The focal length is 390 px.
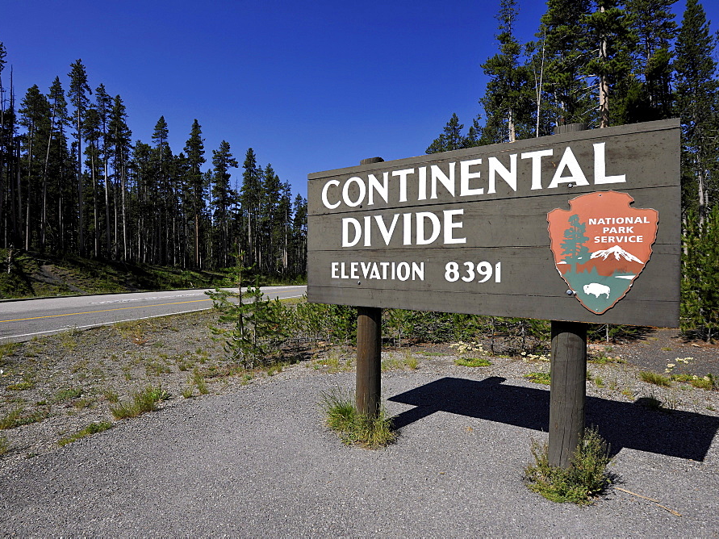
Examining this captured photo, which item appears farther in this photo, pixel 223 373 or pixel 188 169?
pixel 188 169

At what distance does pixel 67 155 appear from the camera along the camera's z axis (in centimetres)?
4610

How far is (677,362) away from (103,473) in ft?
36.5

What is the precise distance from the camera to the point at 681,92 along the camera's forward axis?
31.3 metres

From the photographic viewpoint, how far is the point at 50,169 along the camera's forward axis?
40634 millimetres

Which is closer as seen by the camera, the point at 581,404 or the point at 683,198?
the point at 581,404

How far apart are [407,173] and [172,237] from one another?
56.2m

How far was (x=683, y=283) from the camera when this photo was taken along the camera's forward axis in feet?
37.8

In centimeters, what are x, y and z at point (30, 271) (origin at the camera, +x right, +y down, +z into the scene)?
(-1985, 12, 2314)

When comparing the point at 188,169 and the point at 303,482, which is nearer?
the point at 303,482

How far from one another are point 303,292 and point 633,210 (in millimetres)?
22790

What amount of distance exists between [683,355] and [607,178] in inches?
364

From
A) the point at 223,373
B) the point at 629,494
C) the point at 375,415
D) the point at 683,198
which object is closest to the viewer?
the point at 629,494

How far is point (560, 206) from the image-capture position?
3.60 m

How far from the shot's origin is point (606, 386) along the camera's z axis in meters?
6.80

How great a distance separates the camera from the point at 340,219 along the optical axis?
512cm

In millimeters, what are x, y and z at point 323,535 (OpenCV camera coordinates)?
(-277, 2013, 2940)

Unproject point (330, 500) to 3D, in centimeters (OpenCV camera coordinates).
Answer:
(-26, 202, 340)

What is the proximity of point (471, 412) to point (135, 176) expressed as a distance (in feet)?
176

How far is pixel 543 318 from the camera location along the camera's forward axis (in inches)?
147

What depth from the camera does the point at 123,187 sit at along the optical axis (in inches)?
1580

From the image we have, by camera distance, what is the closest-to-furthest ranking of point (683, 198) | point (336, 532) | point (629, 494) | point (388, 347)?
point (336, 532), point (629, 494), point (388, 347), point (683, 198)

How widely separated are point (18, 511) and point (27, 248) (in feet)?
116
